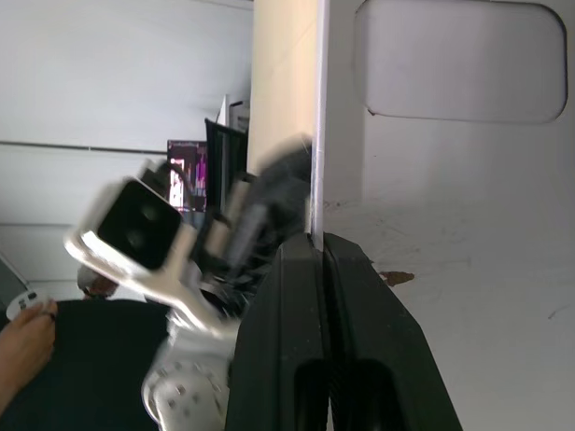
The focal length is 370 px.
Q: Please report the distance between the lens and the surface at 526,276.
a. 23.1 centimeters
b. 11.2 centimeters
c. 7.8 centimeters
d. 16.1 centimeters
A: b
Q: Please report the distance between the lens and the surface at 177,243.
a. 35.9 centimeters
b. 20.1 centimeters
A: b
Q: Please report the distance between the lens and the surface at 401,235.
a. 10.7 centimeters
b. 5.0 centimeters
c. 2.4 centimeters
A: a
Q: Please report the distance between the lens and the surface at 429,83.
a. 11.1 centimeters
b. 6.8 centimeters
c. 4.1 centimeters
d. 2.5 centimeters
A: a
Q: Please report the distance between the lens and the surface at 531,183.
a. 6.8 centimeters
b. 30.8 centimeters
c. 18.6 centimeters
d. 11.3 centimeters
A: d
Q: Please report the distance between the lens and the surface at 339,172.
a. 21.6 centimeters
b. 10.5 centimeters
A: b
